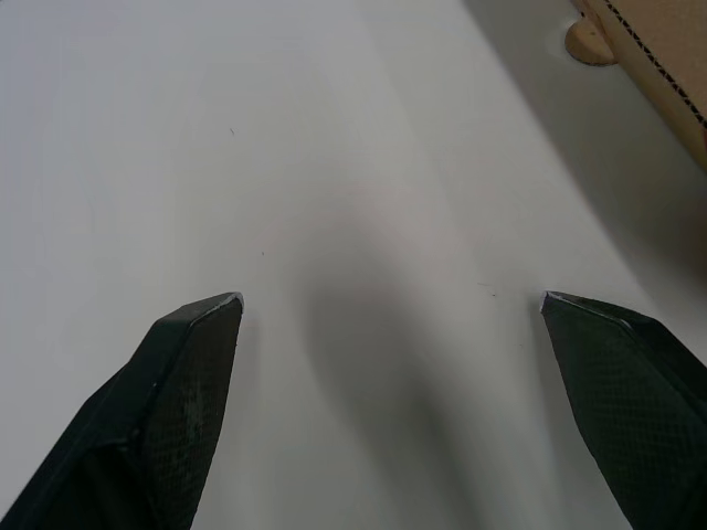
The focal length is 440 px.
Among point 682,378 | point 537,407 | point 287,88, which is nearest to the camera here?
point 682,378

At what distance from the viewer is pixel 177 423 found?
0.213 ft

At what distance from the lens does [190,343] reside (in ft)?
0.230

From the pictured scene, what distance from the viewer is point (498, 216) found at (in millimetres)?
116

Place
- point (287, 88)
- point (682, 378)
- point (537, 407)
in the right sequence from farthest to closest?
1. point (287, 88)
2. point (537, 407)
3. point (682, 378)

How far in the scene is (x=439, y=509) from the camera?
94 mm

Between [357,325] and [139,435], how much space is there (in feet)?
0.207

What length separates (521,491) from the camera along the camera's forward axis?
92 mm

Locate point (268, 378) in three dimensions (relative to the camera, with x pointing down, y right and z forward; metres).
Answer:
(0.029, -0.022, 0.112)

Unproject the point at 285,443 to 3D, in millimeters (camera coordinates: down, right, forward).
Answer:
(43, -16, 105)

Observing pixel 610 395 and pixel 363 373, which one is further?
pixel 363 373

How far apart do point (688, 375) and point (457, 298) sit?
0.055 metres

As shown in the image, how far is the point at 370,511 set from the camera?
9.7 centimetres

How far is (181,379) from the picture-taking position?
6.6 cm

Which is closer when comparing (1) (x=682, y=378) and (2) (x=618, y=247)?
(1) (x=682, y=378)

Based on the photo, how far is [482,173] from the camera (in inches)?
4.80

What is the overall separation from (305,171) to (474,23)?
76 millimetres

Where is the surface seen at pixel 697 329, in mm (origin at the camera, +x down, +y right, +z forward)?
(14, 78, 96)

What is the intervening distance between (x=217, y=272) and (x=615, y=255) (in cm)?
10.6

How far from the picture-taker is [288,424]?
0.107 metres

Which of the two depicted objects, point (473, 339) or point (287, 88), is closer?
point (473, 339)

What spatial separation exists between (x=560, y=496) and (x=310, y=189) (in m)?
0.100

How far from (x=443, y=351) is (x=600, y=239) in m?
0.049
